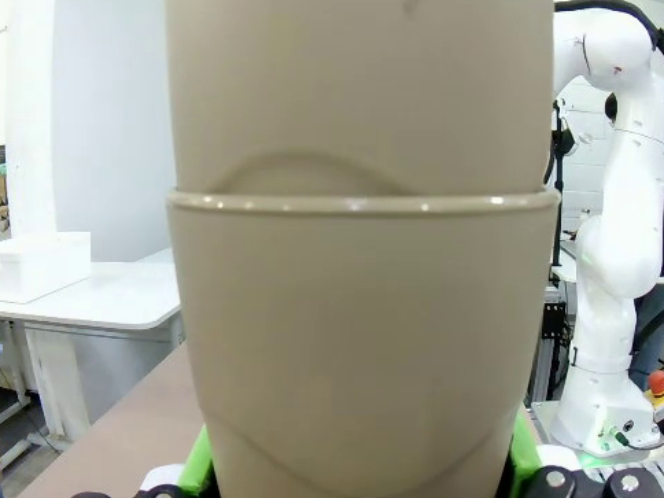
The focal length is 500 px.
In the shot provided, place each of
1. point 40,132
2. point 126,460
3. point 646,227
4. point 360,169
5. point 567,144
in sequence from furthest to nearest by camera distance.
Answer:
point 567,144
point 40,132
point 646,227
point 126,460
point 360,169

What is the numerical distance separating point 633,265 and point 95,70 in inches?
86.53

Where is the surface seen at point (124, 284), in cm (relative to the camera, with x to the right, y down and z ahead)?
(-61.8, 10.4, 139.6)

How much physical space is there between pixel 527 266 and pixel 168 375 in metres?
0.786

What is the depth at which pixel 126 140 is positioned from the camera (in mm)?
2355

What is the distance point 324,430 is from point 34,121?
206.6 centimetres

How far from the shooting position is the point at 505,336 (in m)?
0.078

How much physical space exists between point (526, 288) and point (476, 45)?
0.128 ft

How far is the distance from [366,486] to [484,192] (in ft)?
0.170

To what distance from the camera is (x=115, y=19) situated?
211.6 centimetres

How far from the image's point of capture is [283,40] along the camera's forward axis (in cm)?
6.3

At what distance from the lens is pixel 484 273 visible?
0.071m

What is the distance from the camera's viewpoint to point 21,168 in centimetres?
172.7

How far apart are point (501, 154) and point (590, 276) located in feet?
2.529

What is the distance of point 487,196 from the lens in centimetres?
6.9

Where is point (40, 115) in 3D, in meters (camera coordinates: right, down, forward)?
(-1.143, -0.536, 1.687)

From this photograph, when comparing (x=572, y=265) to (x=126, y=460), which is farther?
(x=572, y=265)

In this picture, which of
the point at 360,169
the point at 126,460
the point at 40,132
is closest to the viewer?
the point at 360,169

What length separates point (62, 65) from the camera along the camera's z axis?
1.730m

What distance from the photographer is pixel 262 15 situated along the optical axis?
6.3cm

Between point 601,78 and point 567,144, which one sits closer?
point 601,78

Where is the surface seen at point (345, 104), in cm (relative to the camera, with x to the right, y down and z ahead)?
(0.2, -1.9, 6.4)

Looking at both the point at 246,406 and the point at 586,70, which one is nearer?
the point at 246,406
